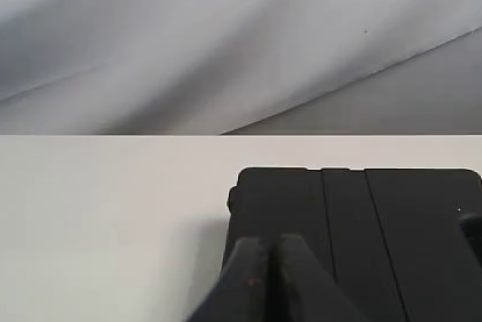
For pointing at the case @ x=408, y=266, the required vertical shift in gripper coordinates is down.
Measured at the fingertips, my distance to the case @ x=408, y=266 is 25.7 centimetres.
